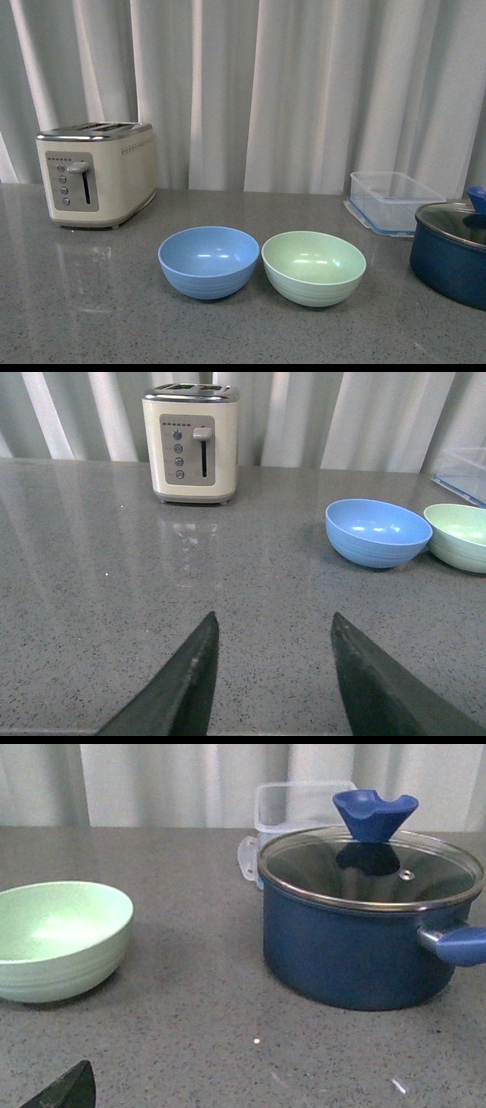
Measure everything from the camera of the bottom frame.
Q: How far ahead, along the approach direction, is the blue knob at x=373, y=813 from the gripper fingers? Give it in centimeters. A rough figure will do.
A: Approximately 31cm
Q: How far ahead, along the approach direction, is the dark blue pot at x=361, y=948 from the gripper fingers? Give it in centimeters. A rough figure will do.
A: Approximately 23cm
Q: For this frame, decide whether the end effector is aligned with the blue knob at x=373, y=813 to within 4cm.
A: No
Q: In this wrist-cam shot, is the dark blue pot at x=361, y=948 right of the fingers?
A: Yes
